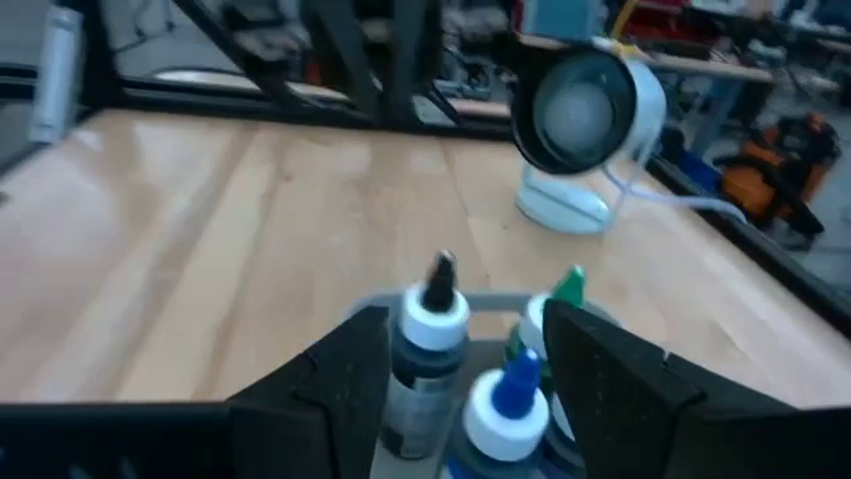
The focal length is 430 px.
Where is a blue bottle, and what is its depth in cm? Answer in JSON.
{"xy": [500, 425], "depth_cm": 14.2}
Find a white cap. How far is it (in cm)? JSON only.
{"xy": [432, 330], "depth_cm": 17.4}
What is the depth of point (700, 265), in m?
0.425
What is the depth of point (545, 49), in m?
0.376
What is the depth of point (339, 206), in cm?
42.0
